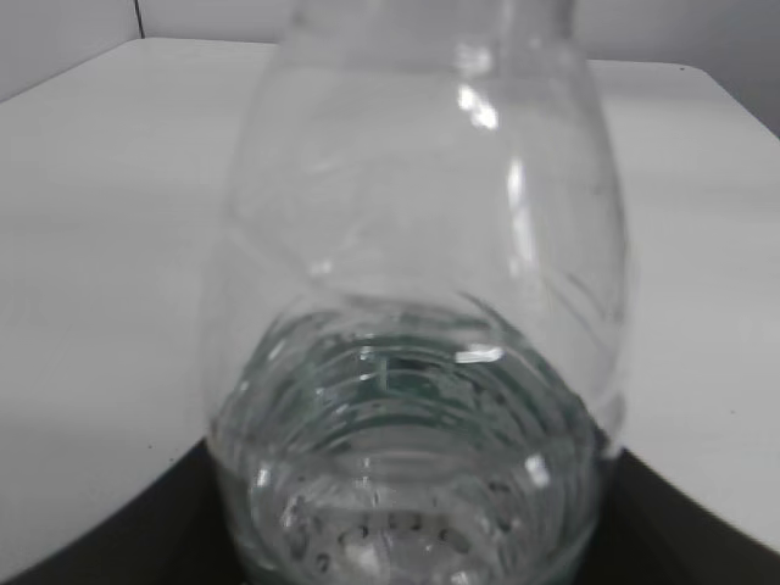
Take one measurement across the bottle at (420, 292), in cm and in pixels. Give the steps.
True span ≈ 20.2 cm
Edges: (212, 292), (625, 292)
Span in the image = 625 - 212 = 413 px
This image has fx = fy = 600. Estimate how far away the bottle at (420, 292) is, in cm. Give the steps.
Distance from the camera = focal length · true span / span in the image = 600 · 20.2 / 413 = 29.3 cm
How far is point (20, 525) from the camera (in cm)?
18.2
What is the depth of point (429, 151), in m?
0.412
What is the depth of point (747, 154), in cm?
43.5
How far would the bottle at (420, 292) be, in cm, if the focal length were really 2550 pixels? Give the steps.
Distance from the camera = focal length · true span / span in the image = 2550 · 20.2 / 413 = 124.7 cm
